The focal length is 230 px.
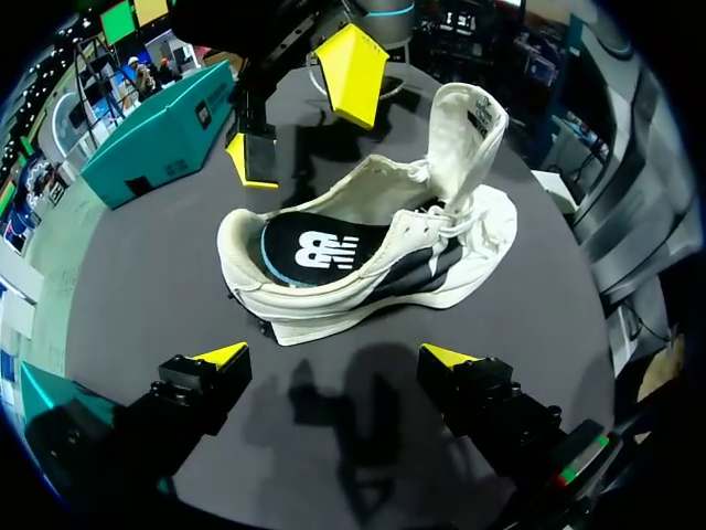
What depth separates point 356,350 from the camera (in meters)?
0.20

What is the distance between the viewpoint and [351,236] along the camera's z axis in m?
0.18

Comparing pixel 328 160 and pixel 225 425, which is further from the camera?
pixel 328 160

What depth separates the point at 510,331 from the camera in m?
0.19

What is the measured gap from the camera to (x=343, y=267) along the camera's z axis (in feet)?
0.53

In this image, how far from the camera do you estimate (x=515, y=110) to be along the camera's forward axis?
206.7 cm

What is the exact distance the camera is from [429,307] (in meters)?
0.21

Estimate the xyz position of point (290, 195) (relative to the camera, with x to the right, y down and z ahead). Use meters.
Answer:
(-0.070, -0.088, 0.287)

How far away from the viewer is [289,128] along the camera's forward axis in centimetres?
37.8

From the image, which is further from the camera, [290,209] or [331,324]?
[331,324]

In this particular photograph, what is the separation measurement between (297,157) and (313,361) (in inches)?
11.33

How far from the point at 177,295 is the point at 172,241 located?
0.09 metres

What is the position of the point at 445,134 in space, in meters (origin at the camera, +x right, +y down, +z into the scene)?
(0.071, -0.092, 0.136)

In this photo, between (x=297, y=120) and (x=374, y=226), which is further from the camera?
(x=297, y=120)

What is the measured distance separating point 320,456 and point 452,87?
11.58 inches

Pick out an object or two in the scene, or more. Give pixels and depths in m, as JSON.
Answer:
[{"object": "tongue", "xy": [469, 123], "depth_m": 0.116}, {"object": "dark insole", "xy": [314, 248], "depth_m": 0.158}]

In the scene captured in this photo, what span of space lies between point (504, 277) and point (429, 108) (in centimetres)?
40.9

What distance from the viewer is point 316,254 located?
0.16 meters
